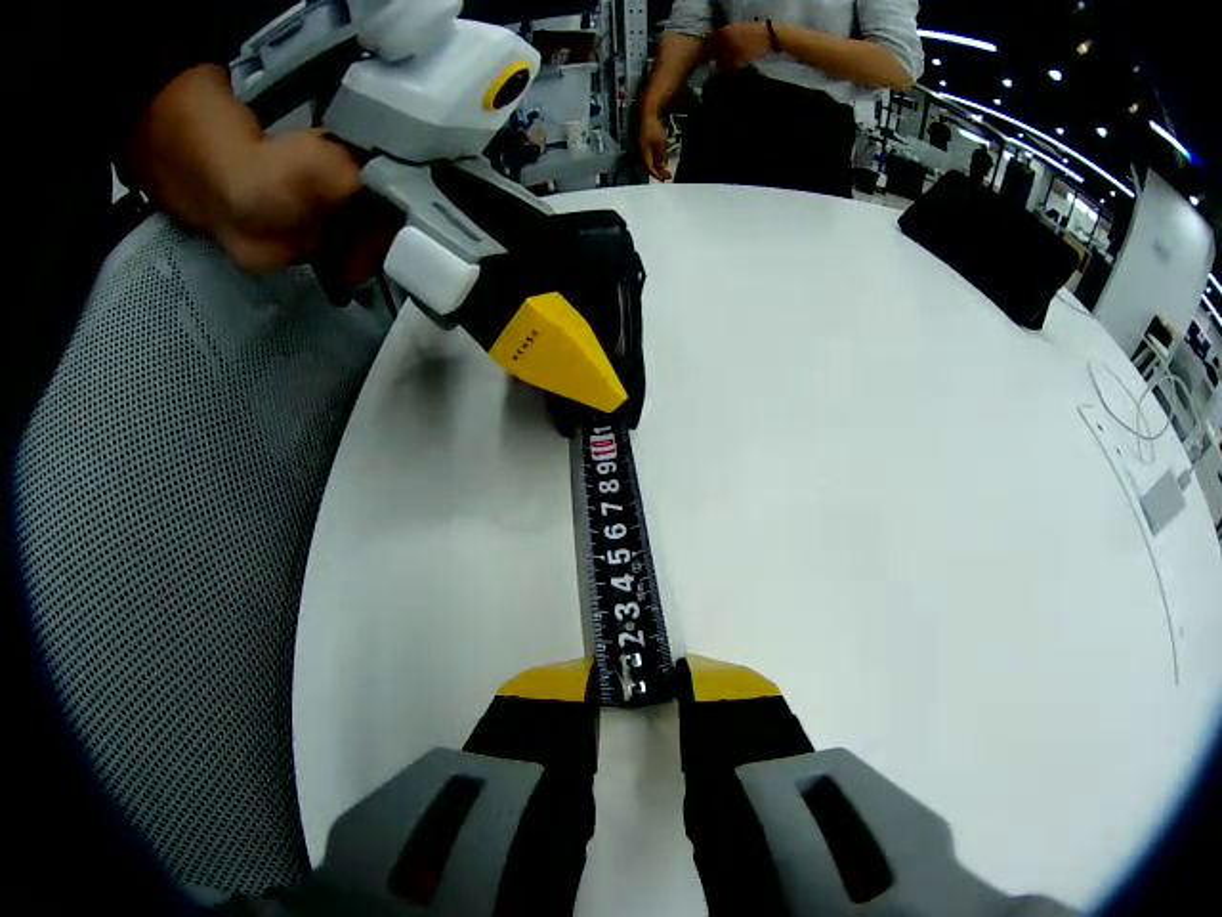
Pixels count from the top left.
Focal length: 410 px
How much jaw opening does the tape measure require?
2.5 cm

